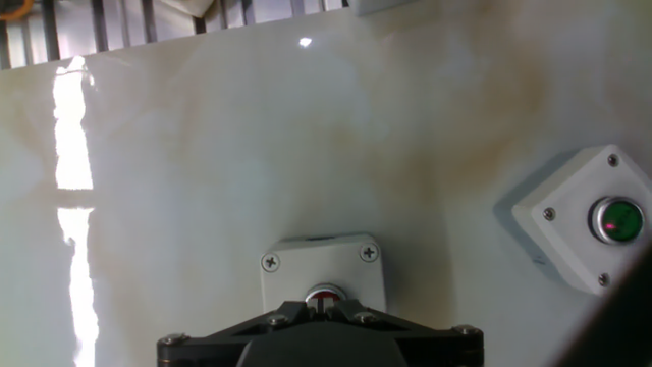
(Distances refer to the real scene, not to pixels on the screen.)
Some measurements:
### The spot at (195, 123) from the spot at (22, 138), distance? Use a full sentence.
The real-world distance between the spot at (195, 123) and the spot at (22, 138) is approximately 13.6 centimetres.

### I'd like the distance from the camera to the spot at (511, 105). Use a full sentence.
From the look of it, the spot at (511, 105) is 36.0 centimetres from the camera.

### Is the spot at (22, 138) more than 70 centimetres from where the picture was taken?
no

